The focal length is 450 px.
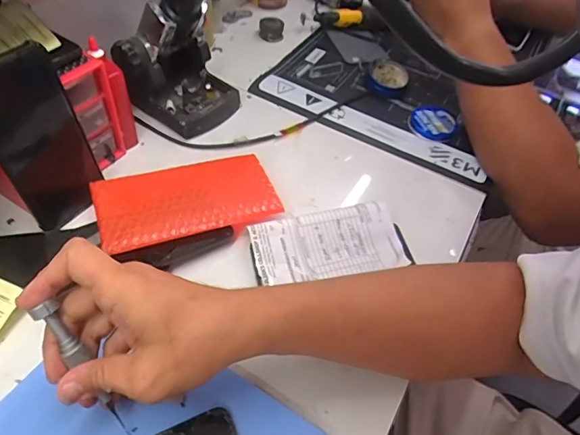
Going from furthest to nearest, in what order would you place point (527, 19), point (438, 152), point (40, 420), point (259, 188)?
point (527, 19) → point (438, 152) → point (259, 188) → point (40, 420)

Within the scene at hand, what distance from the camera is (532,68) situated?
0.347 m

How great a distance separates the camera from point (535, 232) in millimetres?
530

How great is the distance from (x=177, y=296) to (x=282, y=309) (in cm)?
7.2

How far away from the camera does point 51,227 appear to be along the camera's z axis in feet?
1.415

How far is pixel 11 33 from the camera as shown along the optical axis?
39.6 centimetres

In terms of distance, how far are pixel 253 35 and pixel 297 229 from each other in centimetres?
43.2

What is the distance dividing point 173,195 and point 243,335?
8.04 inches

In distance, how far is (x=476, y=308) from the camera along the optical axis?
343mm

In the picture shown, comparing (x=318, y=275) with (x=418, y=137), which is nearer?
(x=318, y=275)

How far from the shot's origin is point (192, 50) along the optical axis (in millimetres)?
554

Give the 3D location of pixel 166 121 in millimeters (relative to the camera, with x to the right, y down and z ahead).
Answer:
(-152, -119, 550)

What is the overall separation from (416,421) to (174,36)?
53.0 cm

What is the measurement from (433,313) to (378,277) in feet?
0.159

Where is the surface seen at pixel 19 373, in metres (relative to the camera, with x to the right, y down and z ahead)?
(-0.215, 0.124, 0.355)

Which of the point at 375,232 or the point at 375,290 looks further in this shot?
the point at 375,232

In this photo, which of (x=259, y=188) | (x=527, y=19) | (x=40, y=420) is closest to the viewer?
(x=40, y=420)

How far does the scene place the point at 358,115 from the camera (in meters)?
0.607

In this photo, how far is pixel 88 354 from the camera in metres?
0.308

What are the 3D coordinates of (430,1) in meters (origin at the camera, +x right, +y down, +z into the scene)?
(0.185, -0.284, 0.584)

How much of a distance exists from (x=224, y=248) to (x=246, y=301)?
0.482 ft

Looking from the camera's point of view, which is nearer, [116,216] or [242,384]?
[242,384]

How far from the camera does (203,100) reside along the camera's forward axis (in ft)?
1.888
